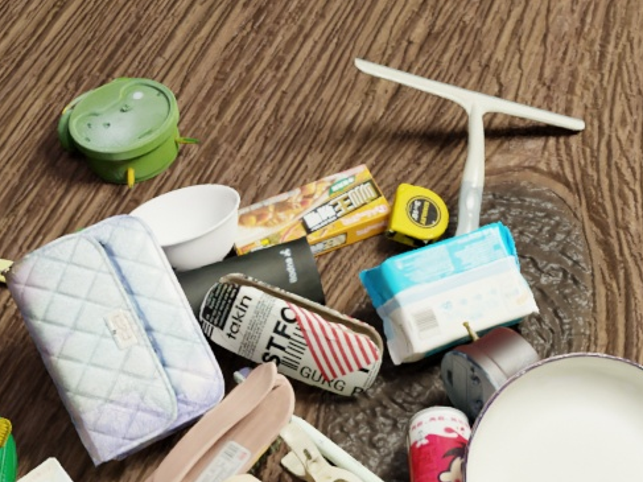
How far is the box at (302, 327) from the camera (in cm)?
106.4
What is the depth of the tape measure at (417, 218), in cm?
115.6
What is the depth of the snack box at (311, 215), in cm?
118.6
